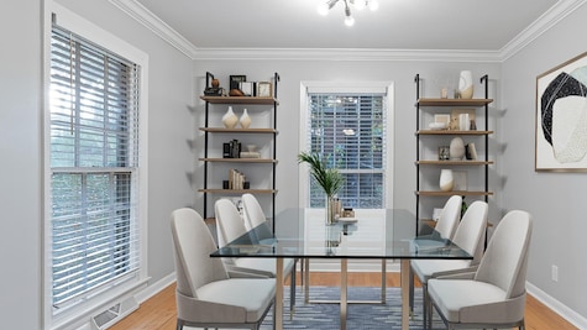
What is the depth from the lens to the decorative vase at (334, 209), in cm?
272.7
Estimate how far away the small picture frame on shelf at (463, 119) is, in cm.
435.5
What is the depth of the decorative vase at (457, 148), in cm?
432.8
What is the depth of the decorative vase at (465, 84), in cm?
427.0
